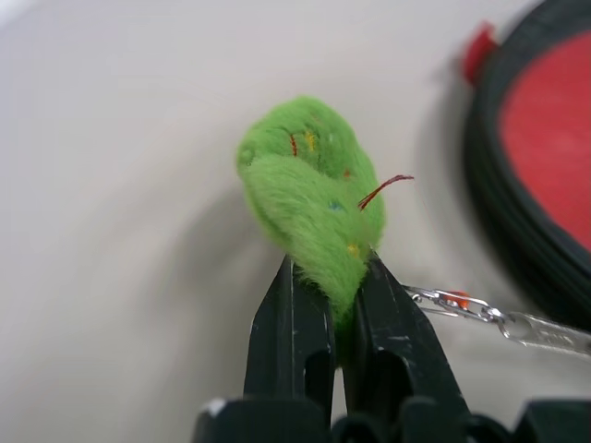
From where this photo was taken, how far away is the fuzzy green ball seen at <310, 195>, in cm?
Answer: I'd say 7.8 centimetres.
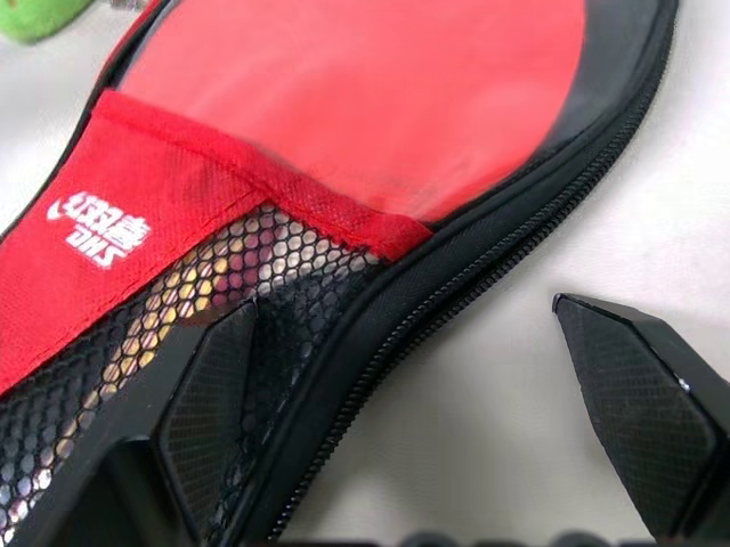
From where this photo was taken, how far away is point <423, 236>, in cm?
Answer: I'd say 9.5 centimetres.
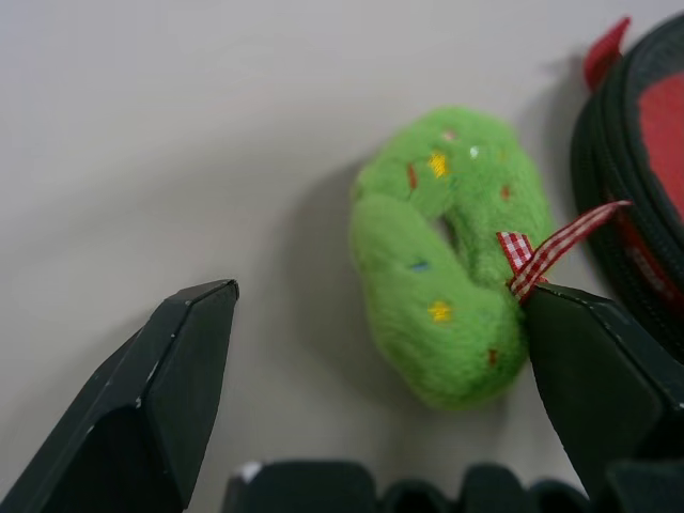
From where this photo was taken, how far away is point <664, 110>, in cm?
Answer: I'd say 14.3 centimetres.
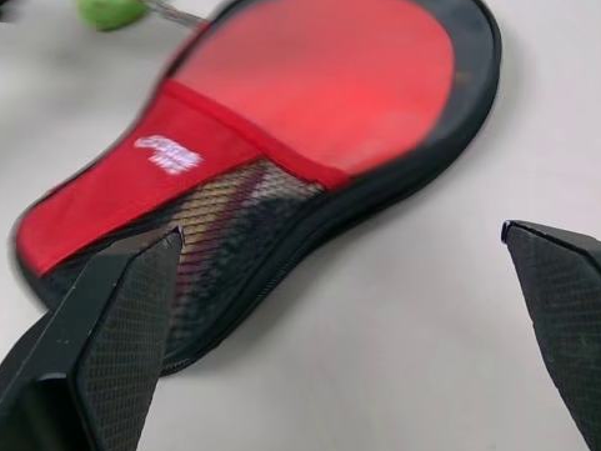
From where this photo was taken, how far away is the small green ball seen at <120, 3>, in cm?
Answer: I'd say 30.6 centimetres.
